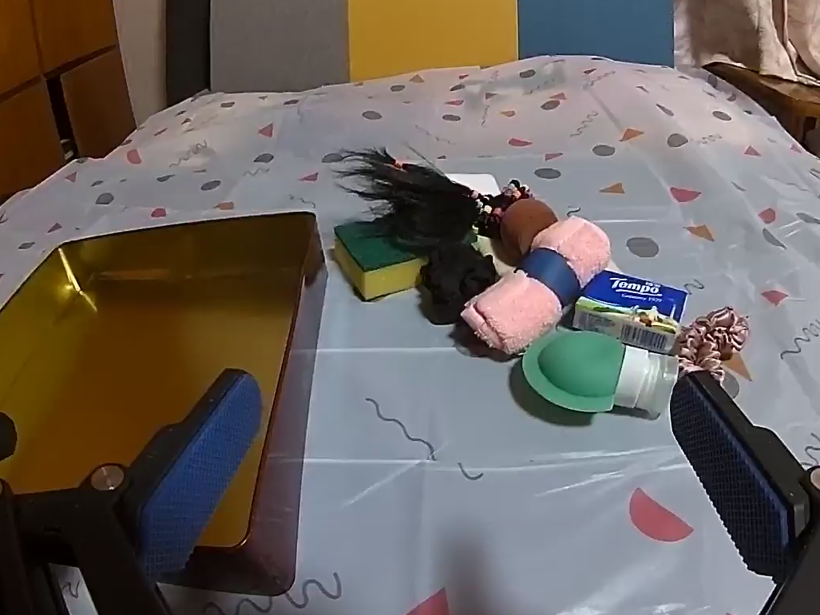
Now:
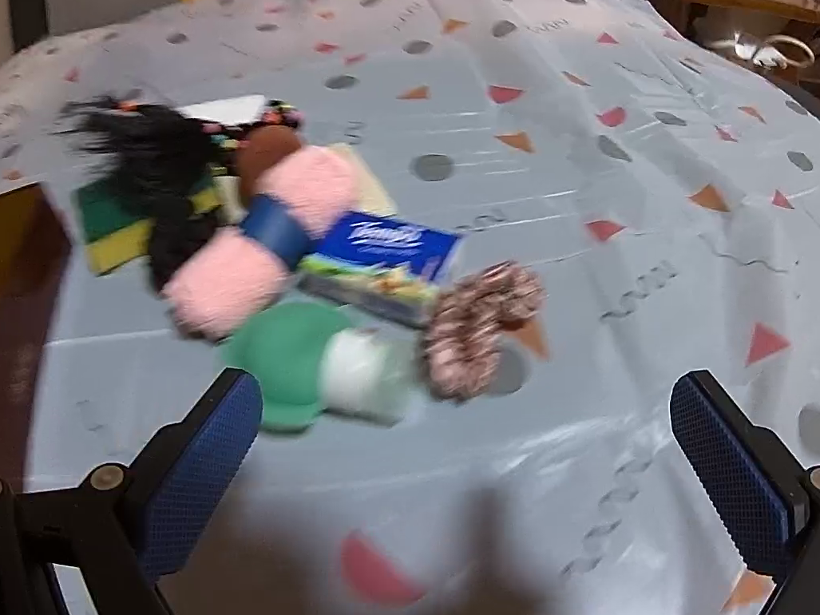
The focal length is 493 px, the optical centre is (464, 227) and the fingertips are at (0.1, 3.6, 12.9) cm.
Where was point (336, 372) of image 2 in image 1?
[629, 373]
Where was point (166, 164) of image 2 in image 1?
[438, 217]
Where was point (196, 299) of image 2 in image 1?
[497, 322]
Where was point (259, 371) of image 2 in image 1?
[562, 375]
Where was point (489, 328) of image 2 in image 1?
[715, 354]
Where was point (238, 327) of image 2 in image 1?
[528, 345]
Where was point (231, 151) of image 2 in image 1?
[489, 215]
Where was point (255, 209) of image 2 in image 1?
[536, 259]
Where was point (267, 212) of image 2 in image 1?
[549, 262]
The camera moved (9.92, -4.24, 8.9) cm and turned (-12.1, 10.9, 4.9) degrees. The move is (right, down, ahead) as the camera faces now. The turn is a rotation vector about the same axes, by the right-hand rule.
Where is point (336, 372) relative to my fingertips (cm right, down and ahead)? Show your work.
In image 1: (629, 373)
Lens distortion: too large to triangulate
Estimated depth ~ 19.5 cm
Right of the camera ~ -5.4 cm
Down from the camera ~ 6.0 cm
From the fingertips = (right, down, depth) - fingertips = (-5.4, 6.0, 19.5) - (0.1, 3.6, 12.9) = (-5.5, 2.4, 6.6) cm
Between the fingers? no
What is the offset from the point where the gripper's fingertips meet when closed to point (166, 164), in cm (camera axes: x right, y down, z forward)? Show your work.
In image 1: (438, 217)
Lens distortion: too large to triangulate
Estimated depth ~ 27.2 cm
Right of the camera ~ -19.1 cm
Down from the camera ~ -4.0 cm
From the fingertips = (right, down, depth) - fingertips = (-19.1, -4.0, 27.2) - (0.1, 3.6, 12.9) = (-19.2, -7.6, 14.3) cm
Between the fingers? no
